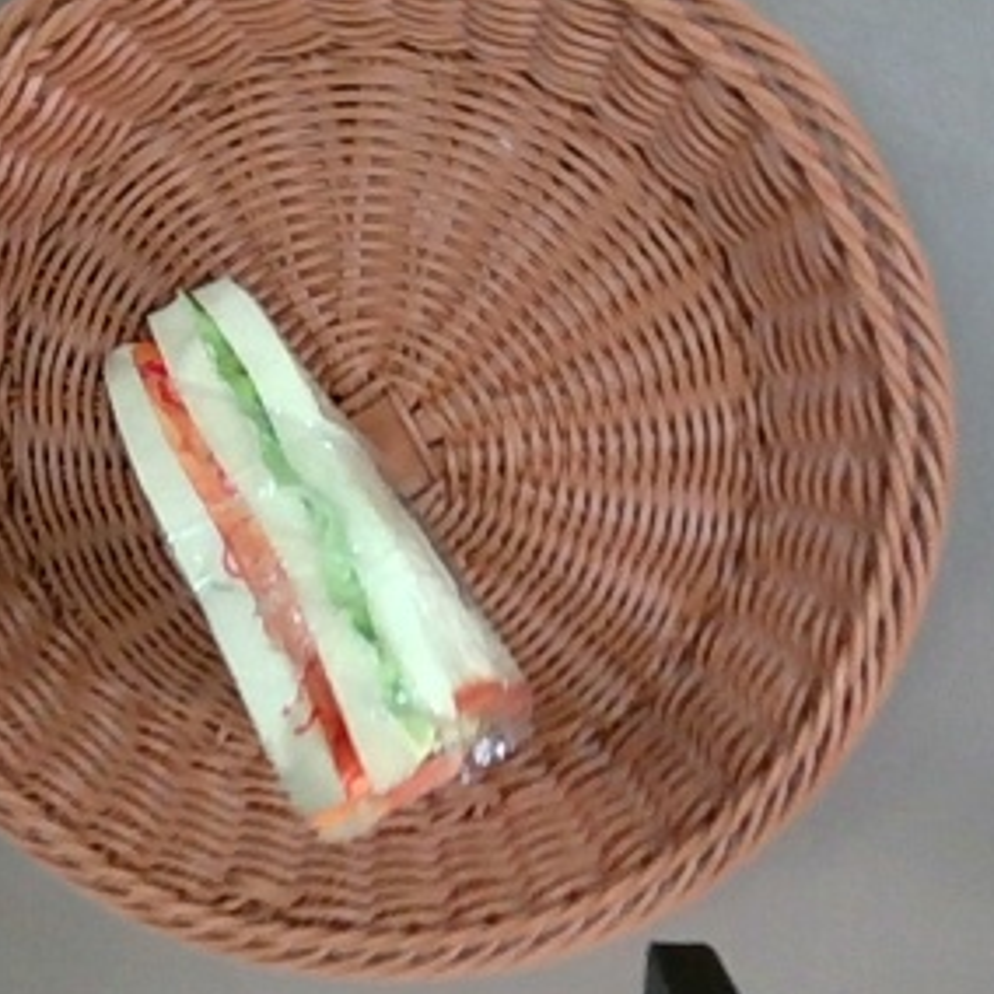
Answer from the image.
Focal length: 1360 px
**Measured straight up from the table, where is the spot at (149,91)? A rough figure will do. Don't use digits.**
seventeen millimetres

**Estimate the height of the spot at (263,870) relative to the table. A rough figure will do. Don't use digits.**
thirty-seven millimetres

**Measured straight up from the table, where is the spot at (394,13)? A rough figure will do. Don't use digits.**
twenty-one millimetres

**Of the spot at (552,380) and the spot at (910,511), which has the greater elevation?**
the spot at (910,511)

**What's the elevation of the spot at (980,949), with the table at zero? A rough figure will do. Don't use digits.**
zero millimetres

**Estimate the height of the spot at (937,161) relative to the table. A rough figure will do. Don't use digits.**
zero millimetres

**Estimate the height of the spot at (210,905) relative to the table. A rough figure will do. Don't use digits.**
forty-nine millimetres

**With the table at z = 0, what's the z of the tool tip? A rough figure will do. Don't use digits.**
two hundred fifty millimetres

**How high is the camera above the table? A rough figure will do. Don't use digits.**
three hundred eighty-nine millimetres

